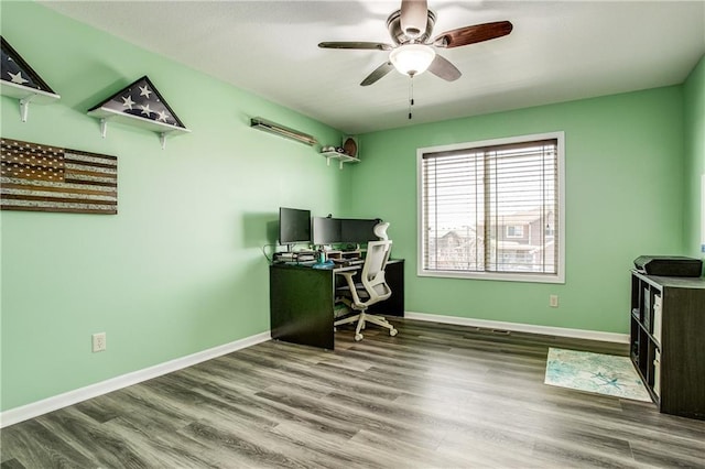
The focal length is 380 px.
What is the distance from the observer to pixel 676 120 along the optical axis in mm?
3469

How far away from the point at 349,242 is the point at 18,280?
322cm

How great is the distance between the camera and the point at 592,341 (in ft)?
12.1

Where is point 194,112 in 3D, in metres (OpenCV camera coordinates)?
(-1.33, -1.02, 3.17)

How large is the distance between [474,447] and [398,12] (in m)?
2.41

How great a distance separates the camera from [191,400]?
2.45 metres

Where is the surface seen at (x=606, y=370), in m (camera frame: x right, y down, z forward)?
(1.97, 1.06, 2.92)

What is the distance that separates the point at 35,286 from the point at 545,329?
4.39 m

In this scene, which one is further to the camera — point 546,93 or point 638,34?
point 546,93

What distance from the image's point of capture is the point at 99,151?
2.55m

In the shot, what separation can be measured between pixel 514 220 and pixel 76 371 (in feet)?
13.7

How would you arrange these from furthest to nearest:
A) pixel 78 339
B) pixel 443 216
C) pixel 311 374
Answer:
1. pixel 443 216
2. pixel 311 374
3. pixel 78 339

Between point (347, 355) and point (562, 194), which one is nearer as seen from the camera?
point (347, 355)

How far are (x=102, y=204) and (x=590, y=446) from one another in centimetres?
322

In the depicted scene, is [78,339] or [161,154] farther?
[161,154]

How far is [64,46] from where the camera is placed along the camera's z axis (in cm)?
238

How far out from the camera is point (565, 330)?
3.93 m

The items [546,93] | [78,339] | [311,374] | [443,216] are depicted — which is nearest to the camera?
[78,339]

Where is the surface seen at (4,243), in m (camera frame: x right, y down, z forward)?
(-1.96, 0.05, 2.12)

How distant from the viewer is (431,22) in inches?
88.7

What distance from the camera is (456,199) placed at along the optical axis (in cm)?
460

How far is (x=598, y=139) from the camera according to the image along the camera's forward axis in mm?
3795

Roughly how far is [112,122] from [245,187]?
1247 mm
